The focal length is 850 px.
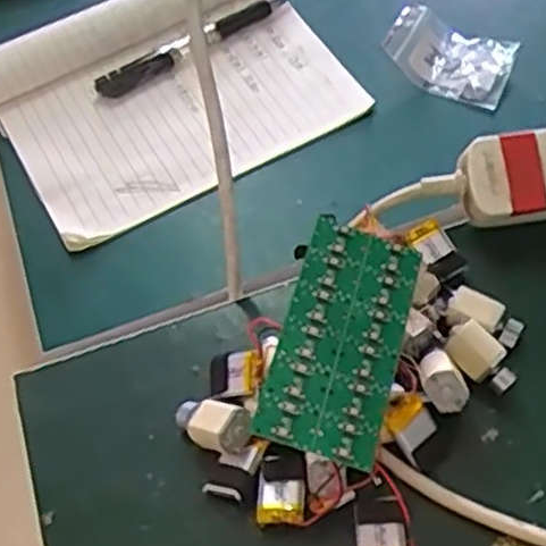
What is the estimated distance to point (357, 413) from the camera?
0.349m

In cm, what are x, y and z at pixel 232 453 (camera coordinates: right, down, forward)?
(-1.8, 8.0, 37.7)

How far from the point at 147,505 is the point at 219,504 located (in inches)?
1.30

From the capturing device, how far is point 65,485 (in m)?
0.391

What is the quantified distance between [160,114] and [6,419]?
131.7cm

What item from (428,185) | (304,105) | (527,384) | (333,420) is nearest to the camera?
(333,420)

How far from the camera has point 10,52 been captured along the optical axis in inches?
21.05

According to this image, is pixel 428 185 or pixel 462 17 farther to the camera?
pixel 462 17

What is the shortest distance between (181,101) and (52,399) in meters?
0.208

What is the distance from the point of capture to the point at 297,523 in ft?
1.190

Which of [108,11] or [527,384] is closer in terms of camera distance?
[527,384]

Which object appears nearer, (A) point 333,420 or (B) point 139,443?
(A) point 333,420

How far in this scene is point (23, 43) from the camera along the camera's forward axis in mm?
533

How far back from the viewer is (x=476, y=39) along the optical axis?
0.536 m

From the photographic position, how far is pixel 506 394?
0.392 meters

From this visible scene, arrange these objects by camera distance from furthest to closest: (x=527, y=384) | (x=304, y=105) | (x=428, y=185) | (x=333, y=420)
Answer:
(x=304, y=105), (x=428, y=185), (x=527, y=384), (x=333, y=420)

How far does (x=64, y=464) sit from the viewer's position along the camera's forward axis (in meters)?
0.396

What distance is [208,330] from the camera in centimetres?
43.5

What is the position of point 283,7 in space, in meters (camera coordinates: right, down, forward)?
(0.007, -0.177, 0.562)

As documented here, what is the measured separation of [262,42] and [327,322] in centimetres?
25.8

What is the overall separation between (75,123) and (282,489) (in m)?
0.274

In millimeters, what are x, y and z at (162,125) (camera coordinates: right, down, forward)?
(-67, -90, 519)

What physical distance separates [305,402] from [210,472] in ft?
0.220
